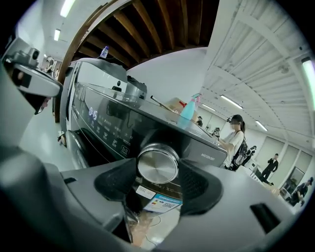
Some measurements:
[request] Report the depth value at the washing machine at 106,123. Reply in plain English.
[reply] About 0.130 m.
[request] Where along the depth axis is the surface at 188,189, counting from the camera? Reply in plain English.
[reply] 0.065 m, roughly.
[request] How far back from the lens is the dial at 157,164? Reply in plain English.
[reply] About 0.091 m.
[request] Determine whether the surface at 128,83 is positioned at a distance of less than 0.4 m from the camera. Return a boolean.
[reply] false
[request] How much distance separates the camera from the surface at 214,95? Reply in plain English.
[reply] Estimated at 3.562 m.
